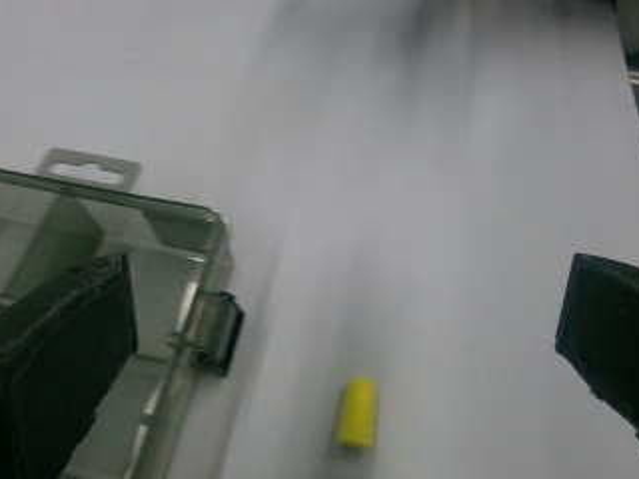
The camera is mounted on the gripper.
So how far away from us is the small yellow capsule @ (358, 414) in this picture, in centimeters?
15.7 cm.
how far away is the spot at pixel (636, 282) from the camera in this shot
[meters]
0.073 m.
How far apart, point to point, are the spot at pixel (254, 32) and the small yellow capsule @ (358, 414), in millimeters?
235 mm.
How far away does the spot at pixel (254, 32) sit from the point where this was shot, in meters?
0.275 m.
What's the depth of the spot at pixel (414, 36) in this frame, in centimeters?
27.6 cm.
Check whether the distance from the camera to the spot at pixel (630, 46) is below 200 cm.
Yes.
